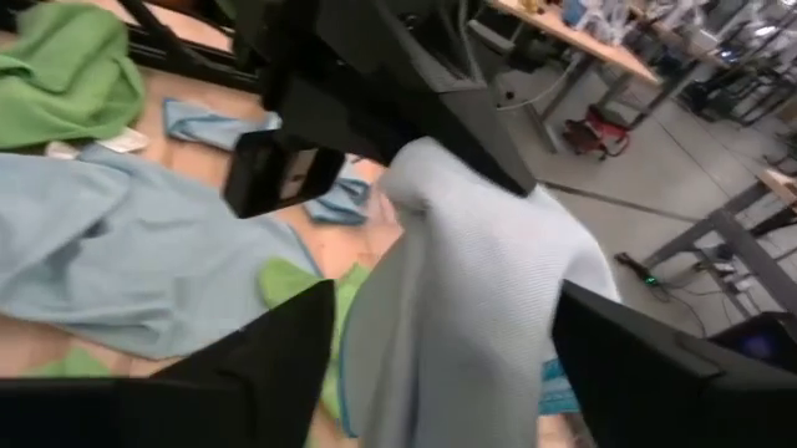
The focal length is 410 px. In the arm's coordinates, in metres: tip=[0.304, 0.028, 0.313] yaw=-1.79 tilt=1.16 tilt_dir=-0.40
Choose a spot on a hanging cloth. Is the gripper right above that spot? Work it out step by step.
Hanging cloth: at (473, 286)
Spot straight below the gripper: (439, 296)
Error right in the picture ≈ -0.002 m
Error up in the picture ≈ -0.010 m (as if seen from straight overhead; perspective puts the point's pixel above the landing spot)
Picture right, in the arm's axes = (cos(yaw), sin(yaw)) = (cos(-1.79), sin(-1.79)) = (-0.217, -0.976)
Picture up, in the arm's axes = (-sin(yaw), cos(yaw)) = (0.976, -0.217)
Move = error right × picture right + error up × picture up = -0.002 × (-0.217, -0.976) + (-0.010) × (0.976, -0.217) = (-0.009, 0.004) m
New position = tip + move = (0.304, 0.028) + (-0.009, 0.004) = (0.295, 0.032) m
Length of the move = √((-0.009)² + 0.004²) = 0.010 m
Lined up (within 0.02 m)? 0.010 < 0.02, so yes
